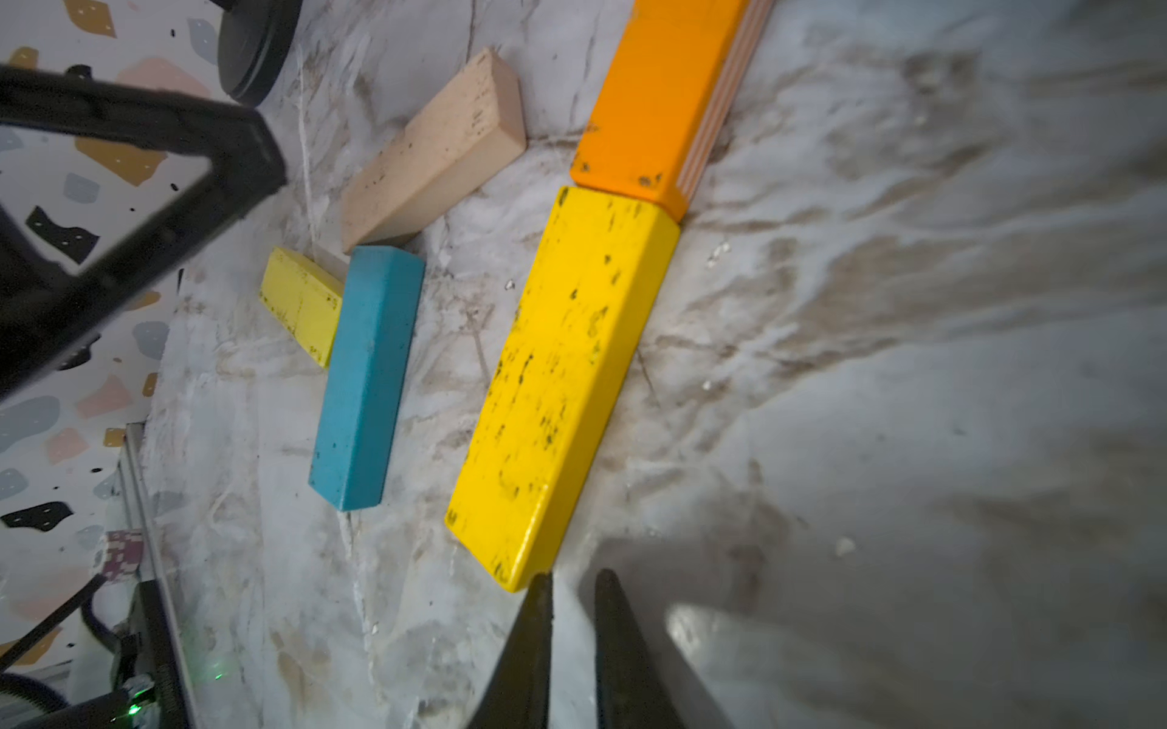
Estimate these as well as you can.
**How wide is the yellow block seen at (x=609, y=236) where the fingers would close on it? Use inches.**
1.2 inches

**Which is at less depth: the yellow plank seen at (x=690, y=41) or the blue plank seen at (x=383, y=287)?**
the yellow plank

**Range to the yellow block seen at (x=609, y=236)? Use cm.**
9.1 centimeters

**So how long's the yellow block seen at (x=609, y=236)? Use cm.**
8.9 centimeters

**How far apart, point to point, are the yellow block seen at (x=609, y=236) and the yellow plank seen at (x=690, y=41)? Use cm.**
4.1 centimeters

